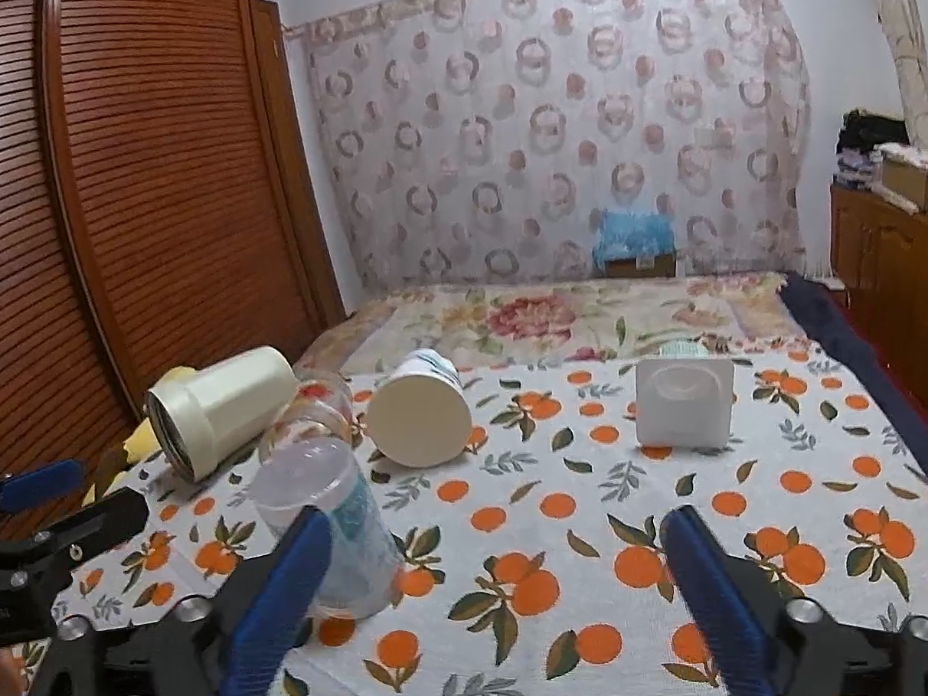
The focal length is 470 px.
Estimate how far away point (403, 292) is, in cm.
154.9
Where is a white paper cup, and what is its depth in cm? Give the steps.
Pixel: (417, 415)
Edges: (386, 376), (460, 452)
Size in pixels = √((460 − 386)² + (452 − 376)²) = 106 px
Physical size ≈ 7.2 cm
Depth = focal length × physical size / size in pixels = 470 × 7.2 / 106 = 31.9 cm
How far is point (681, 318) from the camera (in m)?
1.13
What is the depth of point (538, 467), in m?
0.31
